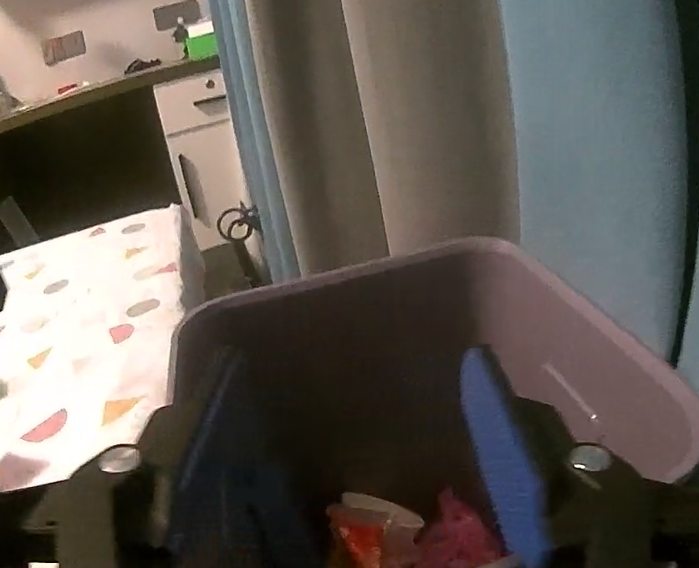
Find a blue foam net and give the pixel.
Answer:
(288, 534)

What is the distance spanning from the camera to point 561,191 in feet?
0.836

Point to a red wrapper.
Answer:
(367, 550)

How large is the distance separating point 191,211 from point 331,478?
115.7 centimetres

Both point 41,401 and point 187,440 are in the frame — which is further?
point 41,401

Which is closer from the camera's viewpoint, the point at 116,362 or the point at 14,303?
the point at 116,362

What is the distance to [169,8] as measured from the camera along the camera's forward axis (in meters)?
1.601

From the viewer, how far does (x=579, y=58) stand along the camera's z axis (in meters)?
0.199

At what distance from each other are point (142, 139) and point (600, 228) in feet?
4.589

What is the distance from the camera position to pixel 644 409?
211 millimetres

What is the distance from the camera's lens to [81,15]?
1.504 metres

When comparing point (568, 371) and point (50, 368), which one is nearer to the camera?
point (568, 371)

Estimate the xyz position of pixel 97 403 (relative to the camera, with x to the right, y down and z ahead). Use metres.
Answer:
(-0.168, 0.083, 0.312)

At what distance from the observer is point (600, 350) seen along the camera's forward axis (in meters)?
0.243

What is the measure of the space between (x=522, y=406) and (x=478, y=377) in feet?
0.058

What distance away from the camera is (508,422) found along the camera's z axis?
89 mm

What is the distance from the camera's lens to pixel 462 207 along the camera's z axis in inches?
13.80

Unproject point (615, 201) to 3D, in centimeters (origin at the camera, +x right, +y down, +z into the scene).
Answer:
(12.1, -3.5, 21.0)

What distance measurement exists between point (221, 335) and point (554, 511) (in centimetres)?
27.8
